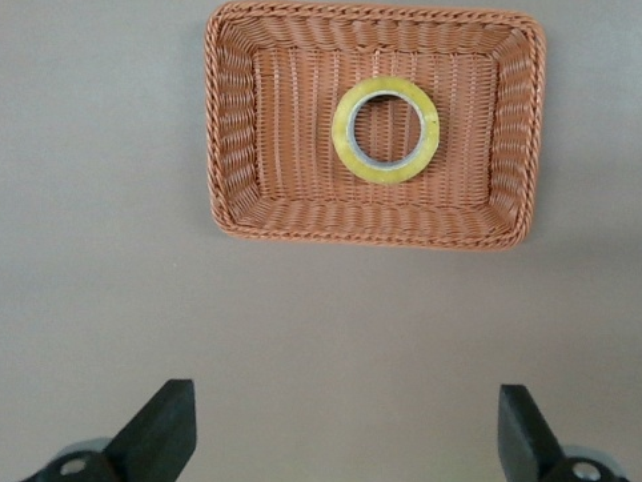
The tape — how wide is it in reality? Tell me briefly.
The tape: about 11.2 centimeters.
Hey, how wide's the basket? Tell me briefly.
I'd say 24.4 centimeters.
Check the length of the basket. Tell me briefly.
around 34.9 centimeters
